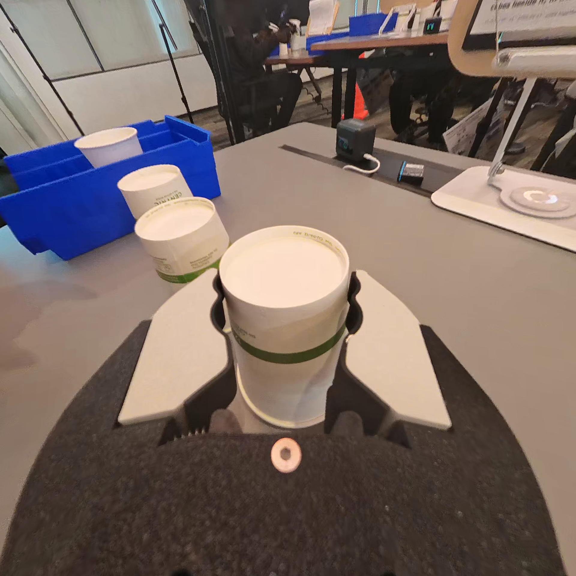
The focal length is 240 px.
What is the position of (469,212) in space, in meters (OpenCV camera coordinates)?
(0.250, -0.104, 0.332)

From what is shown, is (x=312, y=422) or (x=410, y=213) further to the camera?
(x=410, y=213)

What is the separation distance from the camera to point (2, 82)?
284.8 centimetres

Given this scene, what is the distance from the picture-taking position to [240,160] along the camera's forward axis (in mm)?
563

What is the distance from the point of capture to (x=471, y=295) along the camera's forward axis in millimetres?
245

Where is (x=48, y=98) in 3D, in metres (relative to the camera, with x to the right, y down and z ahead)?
(-3.162, -2.501, 3.186)

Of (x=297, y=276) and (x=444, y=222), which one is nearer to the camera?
(x=297, y=276)

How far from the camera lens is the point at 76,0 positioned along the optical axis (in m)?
3.049

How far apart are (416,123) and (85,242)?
300.7 cm

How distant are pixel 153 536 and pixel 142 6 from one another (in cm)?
561.0

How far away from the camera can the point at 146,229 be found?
0.184 m

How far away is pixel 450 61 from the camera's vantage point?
1245 mm

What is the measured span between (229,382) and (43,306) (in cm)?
36.4

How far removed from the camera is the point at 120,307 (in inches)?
11.17

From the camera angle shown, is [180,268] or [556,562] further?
[180,268]

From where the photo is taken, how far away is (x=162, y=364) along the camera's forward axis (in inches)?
2.83

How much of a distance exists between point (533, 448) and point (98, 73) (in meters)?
5.351

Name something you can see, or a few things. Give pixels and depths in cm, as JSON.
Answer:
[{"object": "upturned paper cup", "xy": [285, 314], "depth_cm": 10.2}, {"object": "grey table", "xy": [436, 280], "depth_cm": 26.3}]
